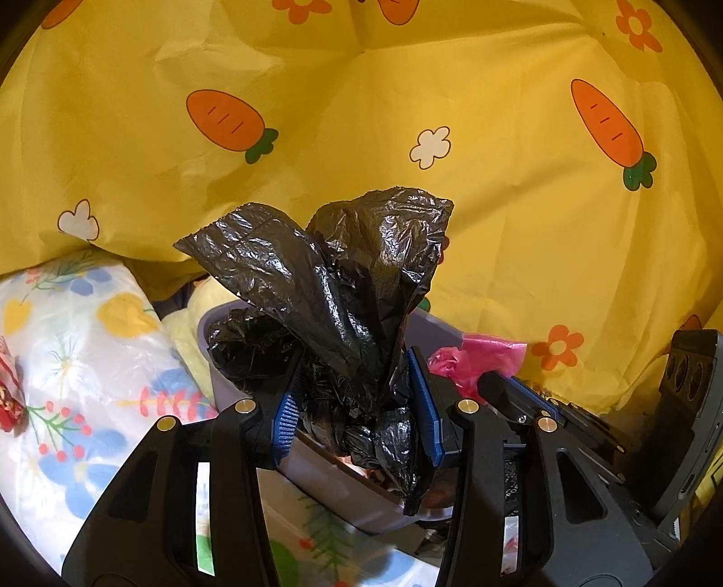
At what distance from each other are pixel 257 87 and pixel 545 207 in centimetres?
43.3

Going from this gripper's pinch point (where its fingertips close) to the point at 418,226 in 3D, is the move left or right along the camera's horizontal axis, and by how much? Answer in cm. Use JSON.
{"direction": "right", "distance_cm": 1.9}

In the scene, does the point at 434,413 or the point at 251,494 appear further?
the point at 434,413

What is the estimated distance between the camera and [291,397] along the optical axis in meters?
0.083

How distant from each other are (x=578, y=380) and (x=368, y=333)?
0.431 m

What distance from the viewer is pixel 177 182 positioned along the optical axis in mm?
315

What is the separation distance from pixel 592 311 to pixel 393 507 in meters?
0.368

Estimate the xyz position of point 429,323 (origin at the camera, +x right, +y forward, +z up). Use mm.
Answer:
(85, 318, -42)

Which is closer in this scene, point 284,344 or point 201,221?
point 284,344

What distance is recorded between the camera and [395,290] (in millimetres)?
79

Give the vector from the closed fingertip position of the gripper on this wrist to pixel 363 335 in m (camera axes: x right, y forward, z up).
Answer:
(0.002, -0.045, 0.020)

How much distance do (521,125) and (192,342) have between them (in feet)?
1.713

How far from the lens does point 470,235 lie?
14.45 inches

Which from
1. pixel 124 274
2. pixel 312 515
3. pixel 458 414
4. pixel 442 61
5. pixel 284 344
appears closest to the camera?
pixel 458 414

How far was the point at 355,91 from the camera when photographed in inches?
14.41

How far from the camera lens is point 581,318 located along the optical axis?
11.71 inches

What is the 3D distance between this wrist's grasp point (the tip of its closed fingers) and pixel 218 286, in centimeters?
27.1

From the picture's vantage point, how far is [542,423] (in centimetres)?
6.2

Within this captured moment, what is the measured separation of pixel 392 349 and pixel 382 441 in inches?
1.43

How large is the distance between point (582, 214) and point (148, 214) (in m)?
0.585

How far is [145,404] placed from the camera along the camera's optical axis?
17.0 centimetres

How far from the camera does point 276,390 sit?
0.275ft

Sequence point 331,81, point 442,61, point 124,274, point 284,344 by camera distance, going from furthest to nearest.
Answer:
1. point 331,81
2. point 442,61
3. point 124,274
4. point 284,344

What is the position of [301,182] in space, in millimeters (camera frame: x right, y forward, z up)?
(-99, 451, 185)

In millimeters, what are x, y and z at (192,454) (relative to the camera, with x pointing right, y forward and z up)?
(-50, 61, -51)

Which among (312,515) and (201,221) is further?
(201,221)

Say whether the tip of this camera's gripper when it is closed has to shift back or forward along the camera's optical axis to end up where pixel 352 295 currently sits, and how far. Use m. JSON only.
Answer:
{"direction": "back", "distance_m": 0.046}
